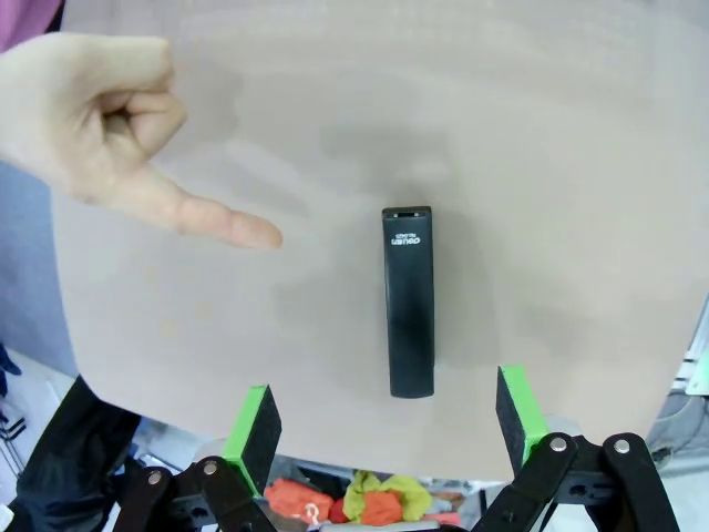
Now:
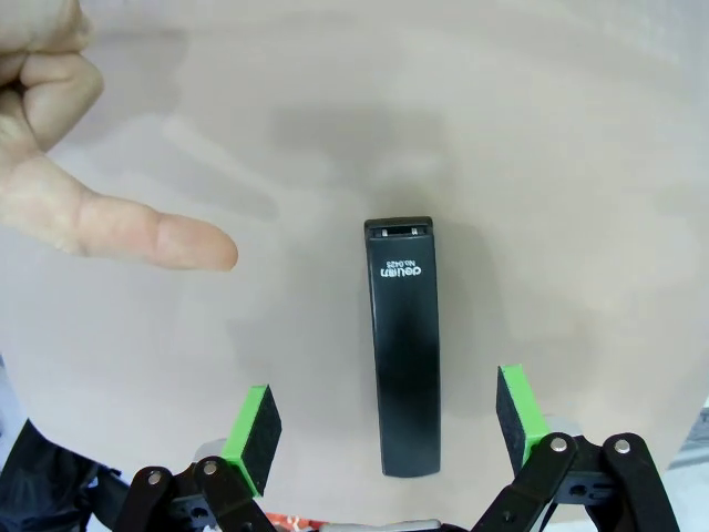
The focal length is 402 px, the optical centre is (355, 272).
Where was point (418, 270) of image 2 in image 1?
[417, 240]
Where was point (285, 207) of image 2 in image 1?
[324, 199]
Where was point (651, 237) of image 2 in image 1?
[612, 225]
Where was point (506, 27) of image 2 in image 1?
[488, 64]
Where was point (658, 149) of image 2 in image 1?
[615, 153]
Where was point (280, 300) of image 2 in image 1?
[318, 270]
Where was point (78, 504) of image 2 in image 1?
[103, 491]
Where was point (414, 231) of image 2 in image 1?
[416, 214]
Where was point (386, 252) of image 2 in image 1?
[395, 227]
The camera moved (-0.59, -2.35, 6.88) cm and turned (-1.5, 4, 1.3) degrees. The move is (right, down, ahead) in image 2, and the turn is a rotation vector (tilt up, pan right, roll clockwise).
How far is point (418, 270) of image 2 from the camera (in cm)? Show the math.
Match in image 1: (417, 240)
Lens distortion: small
Corrected for the turn = (417, 240) rotated by (1.5, -4, -1.3) degrees = (388, 229)
Parallax in y = 229 − 270 = -41 px
Pixels from centre = 229 − 272 = -43 px
Depth = (focal length × move down − pixels from centre × move ahead) / parallax = (402 × (-2.35) − (-43) × 6.88) / (-41) = (-944.7 − (-295.84)) / (-41) = -648.86 / (-41) = 15.8 cm
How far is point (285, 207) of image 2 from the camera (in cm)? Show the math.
Match in image 1: (324, 199)
Lens distortion: small
Corrected for the turn = (324, 199) rotated by (1.5, -4, -1.3) degrees = (294, 188)
Parallax in y = 188 − 207 = -19 px
Pixels from centre = 188 − 272 = -84 px
Depth = (focal length × move down − pixels from centre × move ahead) / parallax = (402 × (-2.35) − (-84) × 6.88) / (-19) = (-944.7 − (-577.92)) / (-19) = -366.78 / (-19) = 19.3 cm
